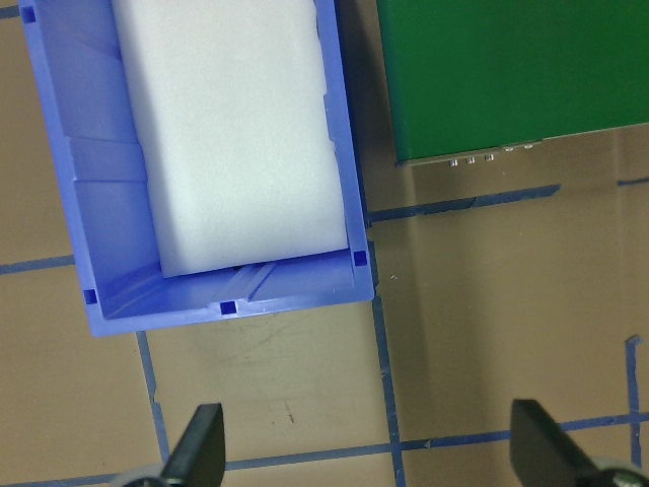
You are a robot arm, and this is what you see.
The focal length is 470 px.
Relative to the camera, the spot at (216, 254) is deeper than the spot at (457, 103) by 60 mm.
Measured from the camera, the closer of the spot at (499, 336) and the spot at (111, 172) is the spot at (111, 172).
The nearer to the camera, of the spot at (522, 113) and the spot at (149, 451), is the spot at (522, 113).
The range from the camera to the spot at (114, 422) is 495 mm.
